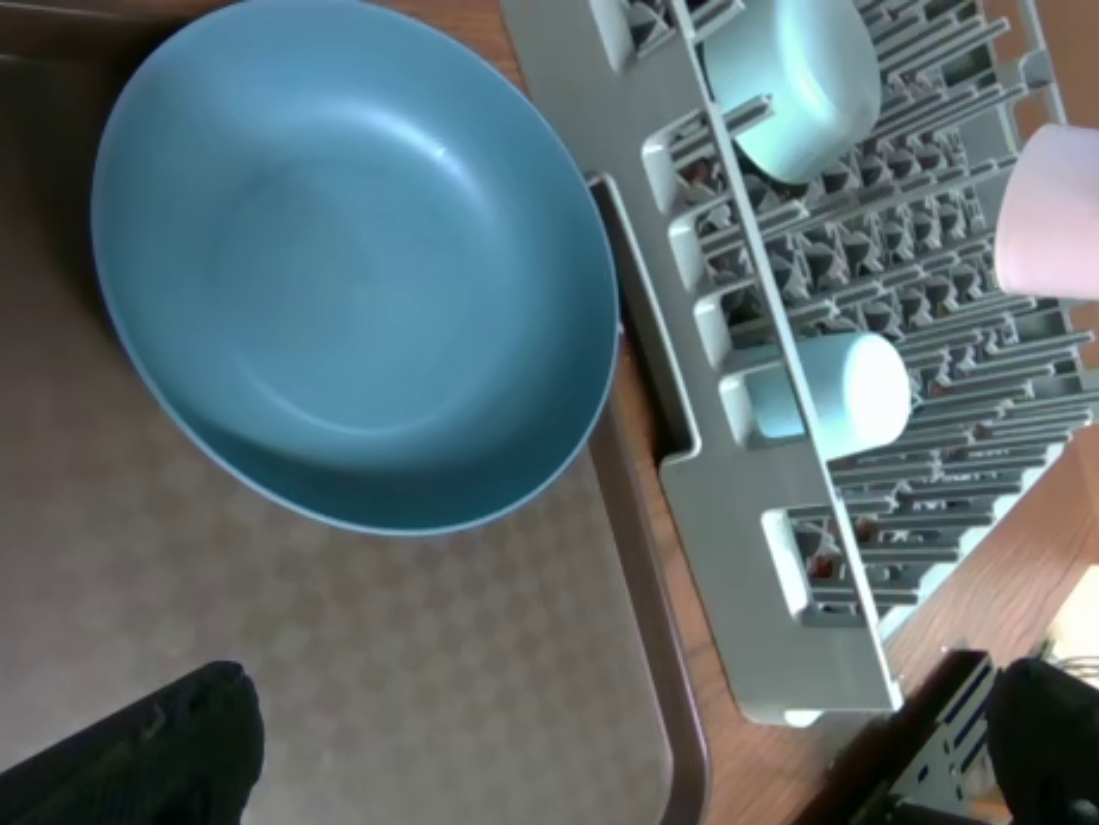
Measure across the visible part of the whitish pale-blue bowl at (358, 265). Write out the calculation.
True span ≈ 19.7 cm
Edge pixels: (149, 59), (560, 469)
Span in pixels = √((560 - 149)² + (469 - 59)²) = 581 px
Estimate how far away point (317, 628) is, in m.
0.294
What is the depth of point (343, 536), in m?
0.305
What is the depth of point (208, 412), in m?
0.268
